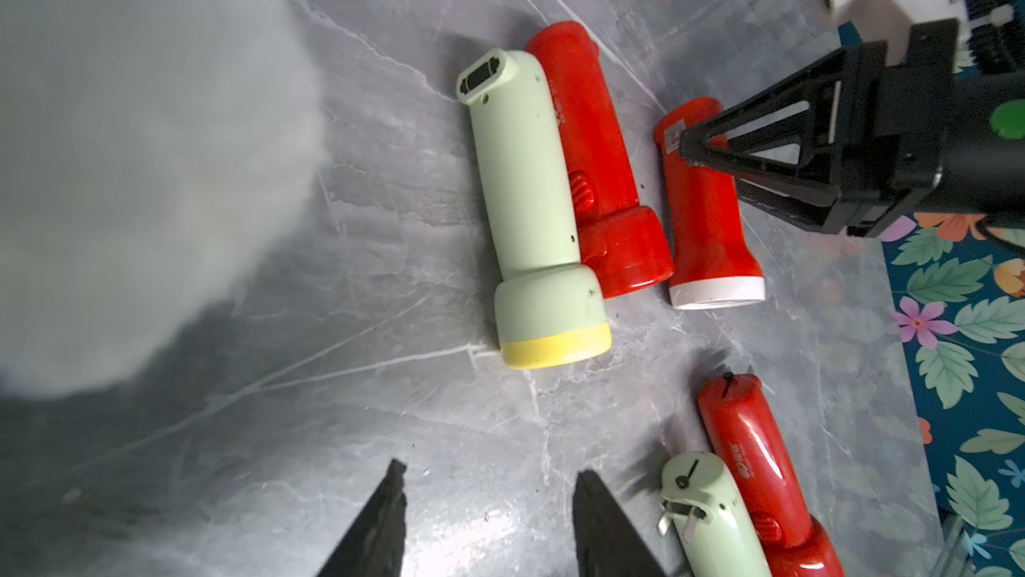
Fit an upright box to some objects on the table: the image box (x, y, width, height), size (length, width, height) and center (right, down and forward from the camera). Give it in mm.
pale green flashlight: [456, 49, 155, 320]; [115, 32, 44]; [2, -30, 163] mm

